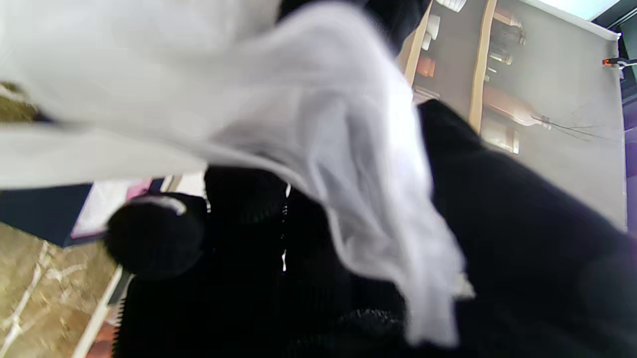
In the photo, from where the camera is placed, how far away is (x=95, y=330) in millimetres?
496

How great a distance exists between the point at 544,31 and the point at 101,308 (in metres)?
1.424

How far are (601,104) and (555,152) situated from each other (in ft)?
0.971

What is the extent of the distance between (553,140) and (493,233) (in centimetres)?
96.0

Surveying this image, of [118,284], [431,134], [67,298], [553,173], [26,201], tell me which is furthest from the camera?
[553,173]

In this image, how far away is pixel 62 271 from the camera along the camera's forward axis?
0.346 metres

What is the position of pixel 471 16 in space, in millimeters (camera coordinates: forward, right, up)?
(856, 514, 513)

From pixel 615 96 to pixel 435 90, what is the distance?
0.640 m

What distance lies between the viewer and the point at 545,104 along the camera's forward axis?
795mm

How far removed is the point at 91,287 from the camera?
0.424 metres

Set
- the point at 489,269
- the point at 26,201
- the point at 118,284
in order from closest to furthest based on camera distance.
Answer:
the point at 489,269
the point at 26,201
the point at 118,284

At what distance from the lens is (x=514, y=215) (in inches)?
2.22

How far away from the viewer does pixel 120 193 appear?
11.49 inches

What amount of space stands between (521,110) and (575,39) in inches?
16.34

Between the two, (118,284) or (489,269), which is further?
(118,284)

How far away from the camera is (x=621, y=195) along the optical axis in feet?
2.392

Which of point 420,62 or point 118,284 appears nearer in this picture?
point 118,284

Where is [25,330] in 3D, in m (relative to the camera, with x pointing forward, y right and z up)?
(0.319, -0.342, -0.184)

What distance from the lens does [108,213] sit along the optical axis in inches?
11.04

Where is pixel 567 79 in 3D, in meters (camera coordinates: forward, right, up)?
(0.839, 0.809, 0.308)

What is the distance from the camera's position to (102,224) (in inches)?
10.89

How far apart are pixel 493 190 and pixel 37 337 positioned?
1.747 feet

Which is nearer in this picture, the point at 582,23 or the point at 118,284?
the point at 118,284
